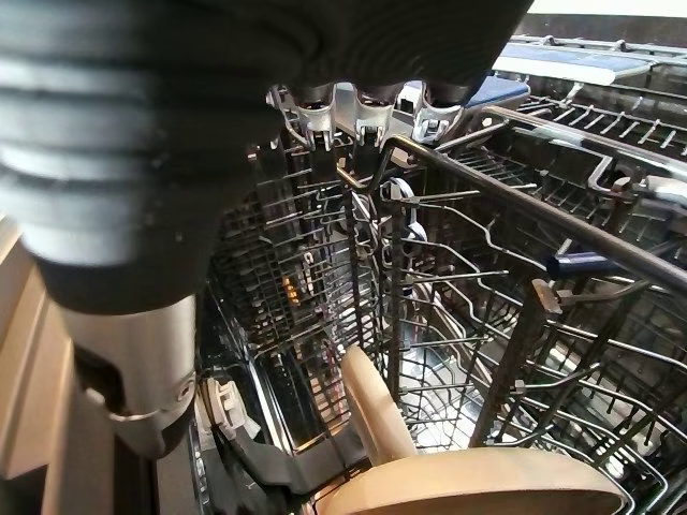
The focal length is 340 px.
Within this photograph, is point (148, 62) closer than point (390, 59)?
Yes

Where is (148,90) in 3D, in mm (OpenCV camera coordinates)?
(-22, -22, 42)

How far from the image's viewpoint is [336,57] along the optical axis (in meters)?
0.06

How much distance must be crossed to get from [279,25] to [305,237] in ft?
1.43

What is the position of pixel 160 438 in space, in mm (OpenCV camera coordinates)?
(-40, 40, 82)

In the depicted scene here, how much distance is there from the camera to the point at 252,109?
54 millimetres

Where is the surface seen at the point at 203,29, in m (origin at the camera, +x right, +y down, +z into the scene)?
(-0.015, -0.030, 0.042)

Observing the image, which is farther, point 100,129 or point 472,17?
point 472,17

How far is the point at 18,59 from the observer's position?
4.3 centimetres

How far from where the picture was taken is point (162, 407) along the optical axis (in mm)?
76

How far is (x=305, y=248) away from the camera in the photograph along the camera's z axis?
496mm

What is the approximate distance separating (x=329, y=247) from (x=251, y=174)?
17.24 inches

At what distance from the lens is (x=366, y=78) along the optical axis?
70 mm

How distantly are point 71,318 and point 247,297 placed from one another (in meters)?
0.45

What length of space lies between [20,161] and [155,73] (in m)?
0.02

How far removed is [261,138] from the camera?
0.06 meters

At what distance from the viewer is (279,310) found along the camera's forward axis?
0.54 m

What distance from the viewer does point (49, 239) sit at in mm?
51
